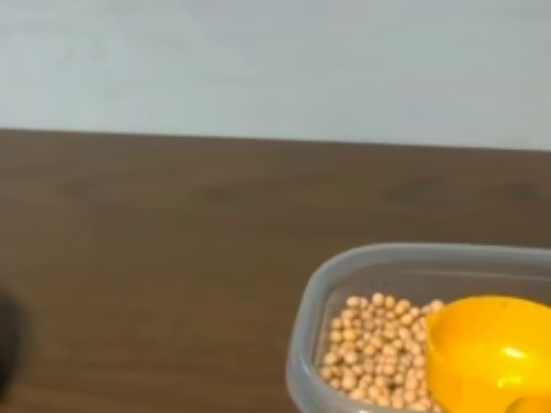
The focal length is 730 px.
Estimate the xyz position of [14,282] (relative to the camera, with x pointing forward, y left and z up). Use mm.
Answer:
(457, 152, -46)

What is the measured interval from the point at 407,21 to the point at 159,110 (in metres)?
0.22

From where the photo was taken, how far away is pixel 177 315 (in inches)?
16.40

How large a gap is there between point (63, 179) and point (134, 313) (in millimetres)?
195

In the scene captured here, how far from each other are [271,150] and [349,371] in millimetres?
349

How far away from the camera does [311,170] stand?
0.58m

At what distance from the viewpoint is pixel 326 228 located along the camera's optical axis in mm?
496

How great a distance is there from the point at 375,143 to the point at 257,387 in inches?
12.28

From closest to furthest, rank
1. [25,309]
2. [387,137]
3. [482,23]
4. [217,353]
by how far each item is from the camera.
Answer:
[217,353] < [25,309] < [482,23] < [387,137]

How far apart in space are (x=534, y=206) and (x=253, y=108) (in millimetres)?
246

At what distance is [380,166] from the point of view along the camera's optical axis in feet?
1.91

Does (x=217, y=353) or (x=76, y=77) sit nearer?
(x=217, y=353)

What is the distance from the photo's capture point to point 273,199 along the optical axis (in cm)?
53.7

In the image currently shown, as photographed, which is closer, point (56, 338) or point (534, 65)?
point (56, 338)

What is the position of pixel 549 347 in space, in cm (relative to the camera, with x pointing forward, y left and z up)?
(27.0, -10.8, -5.5)

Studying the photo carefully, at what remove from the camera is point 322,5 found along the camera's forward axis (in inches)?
22.53

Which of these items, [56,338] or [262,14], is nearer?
[56,338]

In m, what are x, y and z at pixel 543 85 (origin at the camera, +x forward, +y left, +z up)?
(0.573, -0.219, 0.099)

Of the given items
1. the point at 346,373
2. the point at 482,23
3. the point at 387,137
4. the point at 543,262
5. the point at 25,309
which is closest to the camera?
the point at 346,373

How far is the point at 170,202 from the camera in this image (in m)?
0.54

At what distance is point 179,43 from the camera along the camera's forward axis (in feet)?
1.99

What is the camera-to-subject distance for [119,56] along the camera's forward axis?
0.62m

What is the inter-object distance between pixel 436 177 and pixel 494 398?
1.128ft
